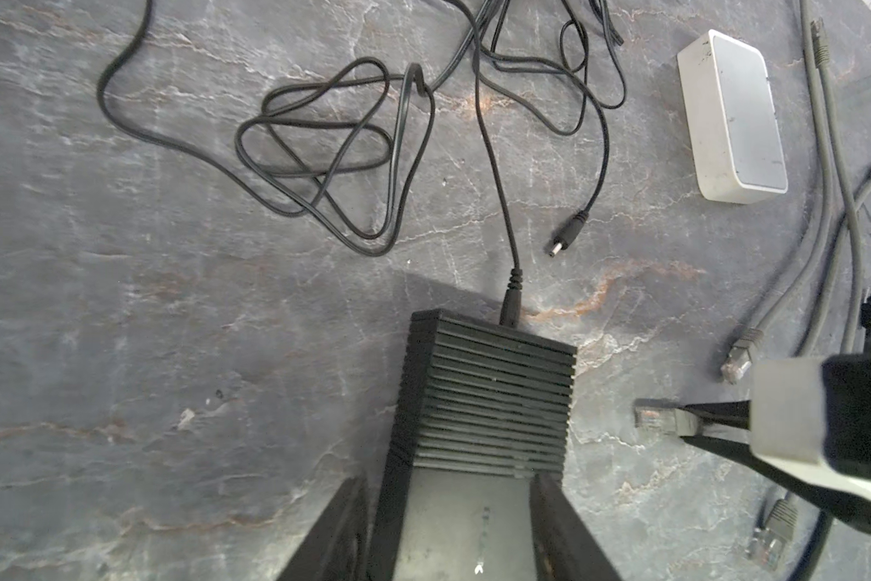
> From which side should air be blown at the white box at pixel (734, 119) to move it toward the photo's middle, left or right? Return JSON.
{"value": "right"}
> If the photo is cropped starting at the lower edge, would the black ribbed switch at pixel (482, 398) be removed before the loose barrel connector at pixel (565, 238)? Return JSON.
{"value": "yes"}
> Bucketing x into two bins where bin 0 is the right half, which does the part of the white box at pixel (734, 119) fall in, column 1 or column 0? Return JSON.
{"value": "column 0"}
